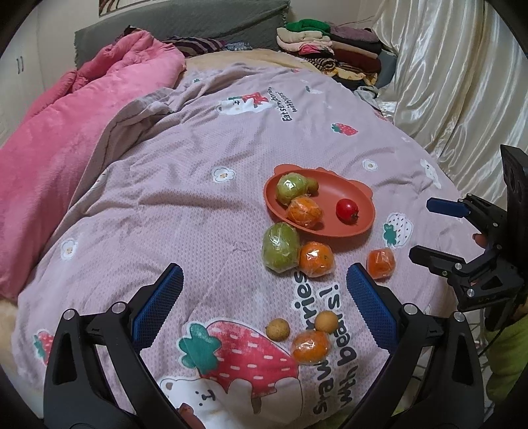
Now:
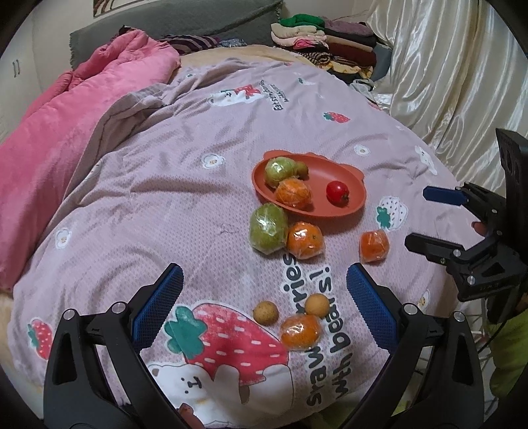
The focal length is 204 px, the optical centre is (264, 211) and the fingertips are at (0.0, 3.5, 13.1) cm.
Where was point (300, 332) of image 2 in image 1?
[312, 348]
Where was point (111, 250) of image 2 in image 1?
[120, 266]
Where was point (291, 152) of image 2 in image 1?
[301, 167]
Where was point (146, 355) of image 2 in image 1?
[160, 370]
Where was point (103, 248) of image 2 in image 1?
[112, 262]
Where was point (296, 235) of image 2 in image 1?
[308, 255]
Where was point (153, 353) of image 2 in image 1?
[167, 368]
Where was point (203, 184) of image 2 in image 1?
[214, 200]
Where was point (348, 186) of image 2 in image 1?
[357, 204]
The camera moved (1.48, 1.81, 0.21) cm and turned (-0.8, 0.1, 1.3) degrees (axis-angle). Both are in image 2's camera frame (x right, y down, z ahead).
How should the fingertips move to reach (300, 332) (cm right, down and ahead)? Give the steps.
Match in image 1: (312, 348)
Lens distortion: too large to triangulate
Depth by eye: about 15.4 cm
Right of the camera: about 3.2 cm
Down from the camera: about 10.6 cm
From the fingertips = (right, down, depth) - fingertips = (3.2, 10.6, 15.4) - (0.0, 3.5, 13.1) = (3.2, 7.1, 2.3) cm
Between the fingers? no
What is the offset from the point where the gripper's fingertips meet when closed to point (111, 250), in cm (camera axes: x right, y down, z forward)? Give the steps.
Match in image 1: (120, 266)
Lens distortion: too large to triangulate
Depth by eye: about 18.4 cm
Right of the camera: about -17.8 cm
Down from the camera: about 4.6 cm
From the fingertips = (right, down, depth) - fingertips = (-17.8, 4.6, 18.4) - (0.0, 3.5, 13.1) = (-17.8, 1.1, 5.3) cm
Between the fingers? no
